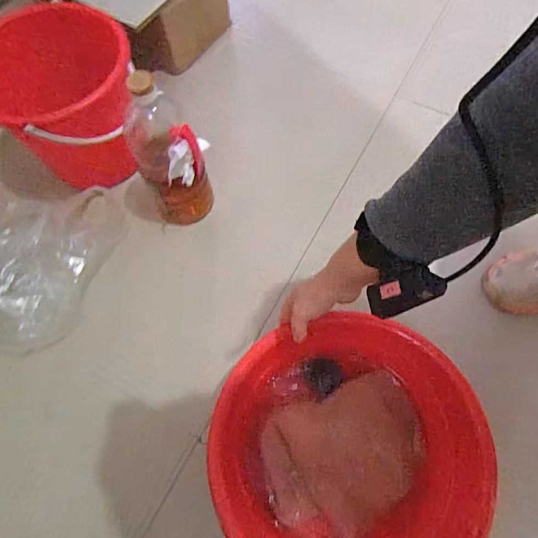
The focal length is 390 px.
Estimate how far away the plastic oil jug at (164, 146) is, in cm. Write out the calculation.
Edges: (131, 72), (202, 219)
Actual span ≈ 26.3 cm
Span in the image = √((202 - 131)² + (219 - 72)²) = 163 px
Depth = focal length × actual span / span in the image = 390 × 26.3 / 163 = 62.9 cm
